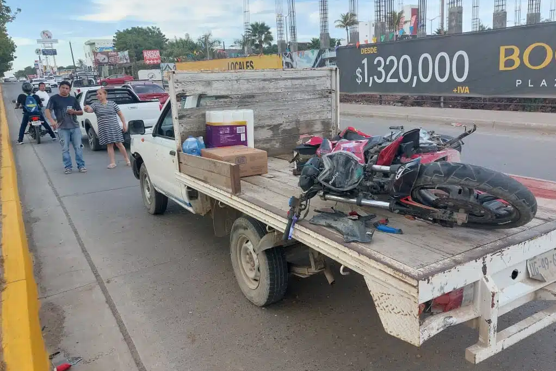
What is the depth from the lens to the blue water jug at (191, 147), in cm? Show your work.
Opposite edges: (181, 146), (200, 146)
True size parallel to the image plane ≈ 20.4 cm
Apparent size = 200 − 181 = 19 px
Focal length ≈ 460 px
Distance = focal length × true size / apparent size = 460 × 20.4 / 19 = 493.9 cm
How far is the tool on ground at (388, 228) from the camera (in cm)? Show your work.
Opposite edges: (374, 225), (402, 230)
True size parallel to the image plane ≈ 17.9 cm
Apparent size = √((402 − 374)² + (230 − 225)²) = 28 px
Distance = focal length × true size / apparent size = 460 × 17.9 / 28 = 294.1 cm
